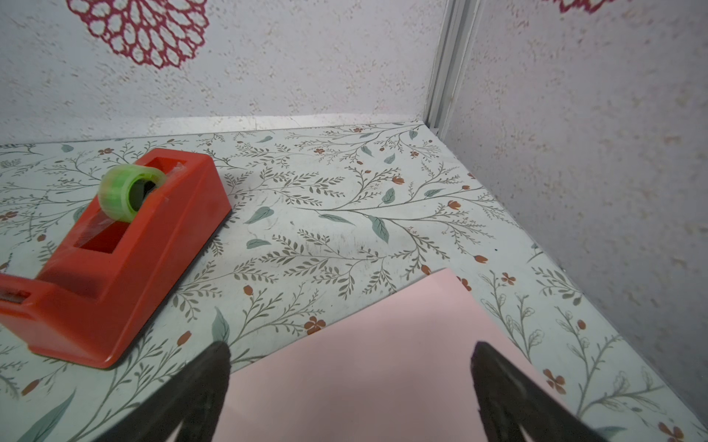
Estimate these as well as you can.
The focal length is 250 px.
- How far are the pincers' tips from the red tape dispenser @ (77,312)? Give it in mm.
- 157 mm.
